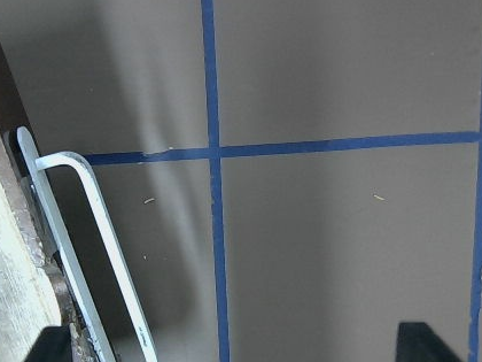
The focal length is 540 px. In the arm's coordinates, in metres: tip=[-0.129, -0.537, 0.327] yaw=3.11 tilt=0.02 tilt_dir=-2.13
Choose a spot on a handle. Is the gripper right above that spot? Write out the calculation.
Handle: pixel (115, 257)
Where the gripper would land: (211, 180)
Offset right in the image: about -0.064 m
Offset up in the image: about -0.027 m
Image right, in the arm's axes = (cos(yaw), sin(yaw)) = (cos(3.11), sin(3.11)) = (-1.000, 0.032)
Image up, in the arm's axes = (-sin(yaw), cos(yaw)) = (-0.032, -1.000)
Move = offset right * image right + offset up * image up = -0.064 * (-1.000, 0.032) + (-0.027) * (-0.032, -1.000) = (0.065, 0.025) m
New position = tip + move = (-0.129, -0.537) + (0.065, 0.025) = (-0.064, -0.512) m
Length of the move = sqrt(0.065^2 + 0.025^2) = 0.070 m
Lined up (within 0.02 m)? 0.070 >= 0.02, so no
